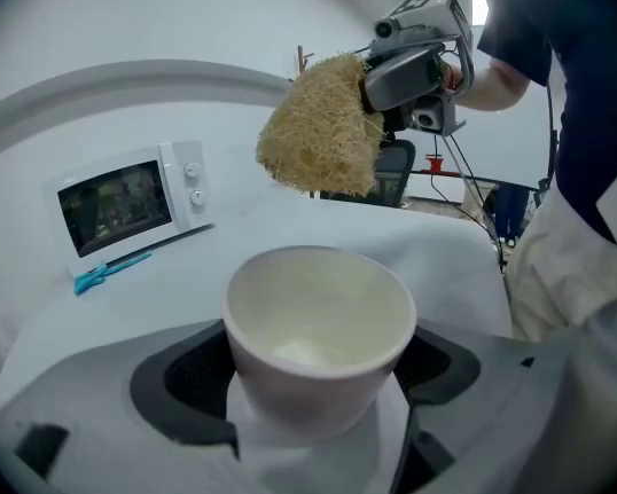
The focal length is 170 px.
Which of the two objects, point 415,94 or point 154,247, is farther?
point 154,247

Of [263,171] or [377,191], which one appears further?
[263,171]

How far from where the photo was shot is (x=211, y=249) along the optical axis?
354mm

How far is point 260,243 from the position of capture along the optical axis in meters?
0.364

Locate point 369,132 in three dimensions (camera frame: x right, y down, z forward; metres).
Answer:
(0.042, -0.079, 0.101)

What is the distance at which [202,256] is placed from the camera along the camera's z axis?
32.7cm

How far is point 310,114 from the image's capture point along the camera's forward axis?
0.214 feet

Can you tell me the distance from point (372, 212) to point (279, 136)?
1.551 feet

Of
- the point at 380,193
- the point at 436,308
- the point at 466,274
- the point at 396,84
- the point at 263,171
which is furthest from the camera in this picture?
the point at 263,171

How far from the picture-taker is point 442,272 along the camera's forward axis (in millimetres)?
224

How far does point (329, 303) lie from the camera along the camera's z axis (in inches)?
4.15

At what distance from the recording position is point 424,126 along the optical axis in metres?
0.149

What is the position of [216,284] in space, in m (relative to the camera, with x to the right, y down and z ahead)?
(-0.140, 0.059, 0.245)

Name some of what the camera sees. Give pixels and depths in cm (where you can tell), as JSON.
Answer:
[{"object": "scrubber", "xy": [321, 128], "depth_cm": 6.9}, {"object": "white cup", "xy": [319, 334]}]

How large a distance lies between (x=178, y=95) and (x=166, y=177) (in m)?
0.670

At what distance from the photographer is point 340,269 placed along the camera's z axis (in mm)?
104

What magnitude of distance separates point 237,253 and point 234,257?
0.050 feet

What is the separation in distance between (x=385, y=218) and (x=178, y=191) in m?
0.549
